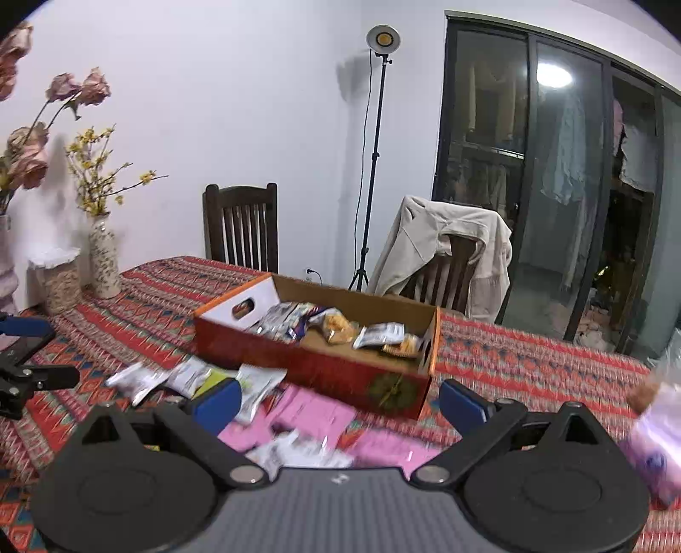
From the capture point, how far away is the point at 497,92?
170.6 cm

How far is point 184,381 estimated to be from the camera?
0.345 m

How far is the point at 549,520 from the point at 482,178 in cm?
238.2

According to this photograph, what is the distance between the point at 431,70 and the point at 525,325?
1923 millimetres

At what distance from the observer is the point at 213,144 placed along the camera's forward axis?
893 mm

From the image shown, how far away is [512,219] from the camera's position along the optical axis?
1729 millimetres

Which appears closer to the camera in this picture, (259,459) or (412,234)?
(259,459)

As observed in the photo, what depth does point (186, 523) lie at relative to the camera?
0.038 metres

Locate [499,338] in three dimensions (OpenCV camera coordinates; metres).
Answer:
(0.316, 0.062, 0.577)

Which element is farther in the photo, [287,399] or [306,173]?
[306,173]

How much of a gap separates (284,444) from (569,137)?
262.0cm

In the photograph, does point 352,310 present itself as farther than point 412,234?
No

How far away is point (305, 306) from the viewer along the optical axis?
541 mm

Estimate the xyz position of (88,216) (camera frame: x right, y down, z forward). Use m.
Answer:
(-0.616, -0.221, 0.566)

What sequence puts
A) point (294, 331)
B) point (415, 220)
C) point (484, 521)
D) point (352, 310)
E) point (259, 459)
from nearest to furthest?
point (484, 521), point (259, 459), point (294, 331), point (352, 310), point (415, 220)

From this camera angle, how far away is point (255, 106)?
3.306 ft

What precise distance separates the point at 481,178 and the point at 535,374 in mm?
1965

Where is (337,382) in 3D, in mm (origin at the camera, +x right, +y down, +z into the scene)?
(-5, 87, 359)

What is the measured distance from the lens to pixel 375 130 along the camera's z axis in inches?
62.34

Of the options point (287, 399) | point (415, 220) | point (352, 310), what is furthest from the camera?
point (415, 220)

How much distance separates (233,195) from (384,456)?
3.333 ft

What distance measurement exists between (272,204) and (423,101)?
116.8 cm

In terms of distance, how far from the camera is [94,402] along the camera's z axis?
0.956 feet
